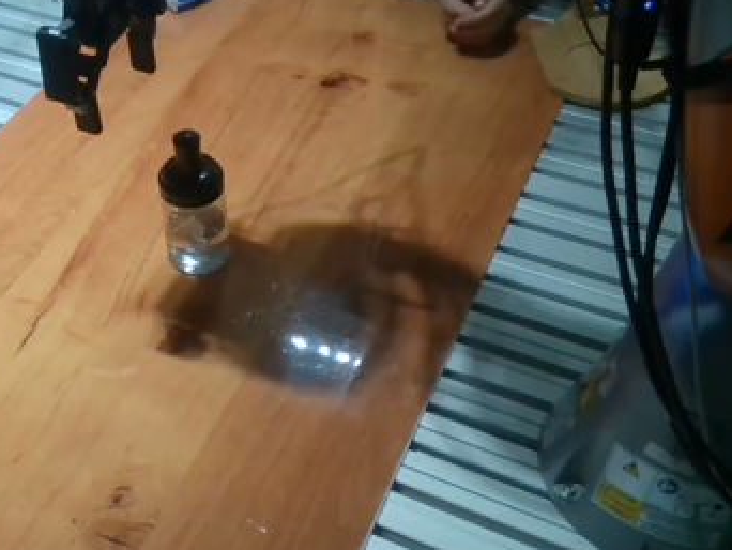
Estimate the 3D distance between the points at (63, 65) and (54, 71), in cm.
1.2
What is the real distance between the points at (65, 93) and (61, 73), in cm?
1.8
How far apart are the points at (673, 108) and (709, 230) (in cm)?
6.8
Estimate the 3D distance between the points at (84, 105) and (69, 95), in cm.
3.1
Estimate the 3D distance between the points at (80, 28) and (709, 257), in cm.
46.9
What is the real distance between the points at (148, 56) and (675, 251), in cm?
47.8
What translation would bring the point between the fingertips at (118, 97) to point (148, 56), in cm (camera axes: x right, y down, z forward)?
2.4, -3.7, 1.1
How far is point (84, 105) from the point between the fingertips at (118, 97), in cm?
6.3
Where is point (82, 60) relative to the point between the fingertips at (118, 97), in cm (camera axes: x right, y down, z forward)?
-1.9, -1.3, -7.2
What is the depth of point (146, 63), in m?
0.86
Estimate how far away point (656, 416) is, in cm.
68.3
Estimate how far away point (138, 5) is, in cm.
78.8
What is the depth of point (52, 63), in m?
0.74
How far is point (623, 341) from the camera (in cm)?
70.3
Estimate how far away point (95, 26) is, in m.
0.75
